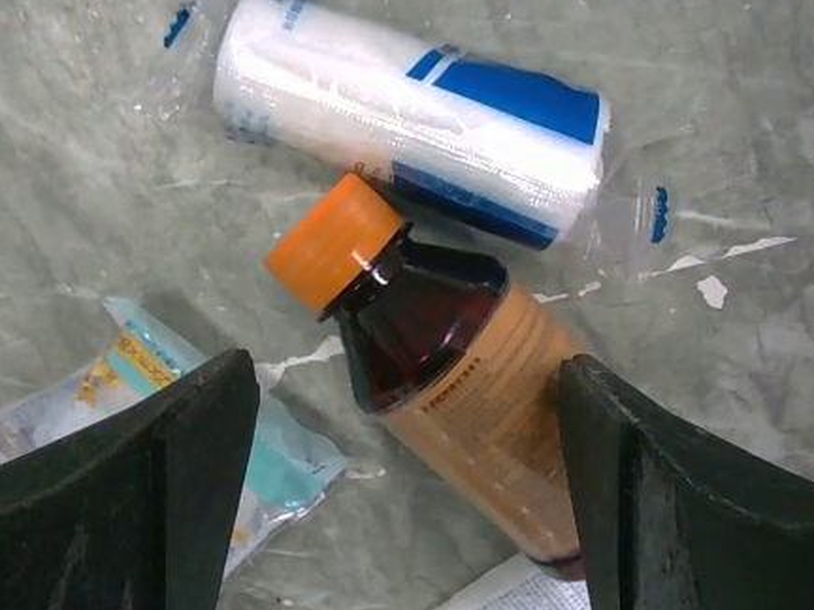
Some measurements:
**Question:** Cropping steadily from the left border, which object starts losing pixels first: the white plastic packet at <296, 460> or the brown bottle at <455, 354>?
**Answer:** the white plastic packet

**Question:** In which direction, leftward or rightward from the camera, would a sideways sweep of the white plastic packet at <296, 460> bring it into contact with the brown bottle at <455, 354>?
**Answer:** rightward

